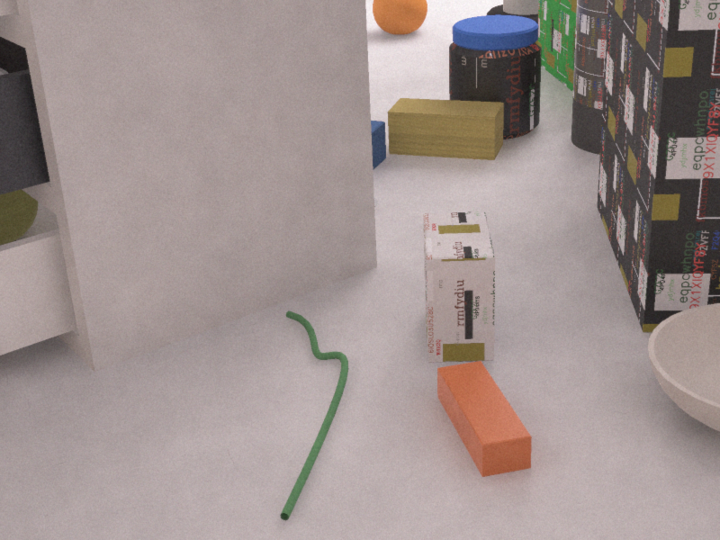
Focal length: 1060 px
How far does the camera sit from the jar @ (499, 67)? A rough figure will do.
The range from the camera to the jar @ (499, 67) is 91 cm.
The point at (604, 214) vs the point at (472, 108), which is nearer the lens?
Weighing the point at (604, 214) against the point at (472, 108) for camera distance, the nearer is the point at (604, 214).
Which object, the point at (447, 285) or the point at (482, 42), has more distance to the camera?
Between the point at (482, 42) and the point at (447, 285), the one that lies farther from the camera is the point at (482, 42).
Find which of the block @ (445, 128) and the point at (56, 235) lies farther from the camera.
Between the block @ (445, 128) and the point at (56, 235), the one lying at greater depth is the block @ (445, 128).
Determine whether the point at (144, 471) is positioned at a distance of less than 40 cm from the camera. True or false?
False
